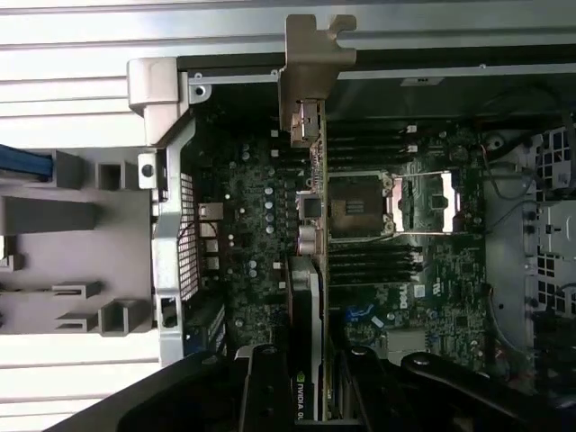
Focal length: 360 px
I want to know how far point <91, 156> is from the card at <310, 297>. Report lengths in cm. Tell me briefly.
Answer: The card at <310, 297> lies at a distance from point <91, 156> of about 35.8 cm.
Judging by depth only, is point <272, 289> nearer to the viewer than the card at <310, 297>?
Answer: no
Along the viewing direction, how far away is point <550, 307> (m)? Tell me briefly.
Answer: In this image, the depth of point <550, 307> is roughly 0.377 m.
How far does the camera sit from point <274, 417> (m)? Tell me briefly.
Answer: The z-distance from the camera to point <274, 417> is 0.074 m.
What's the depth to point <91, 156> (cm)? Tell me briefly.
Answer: From where the picture was taken, point <91, 156> is about 39.4 cm away.
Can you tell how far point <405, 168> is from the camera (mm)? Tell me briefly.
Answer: Point <405, 168> has a depth from the camera of 381 mm.
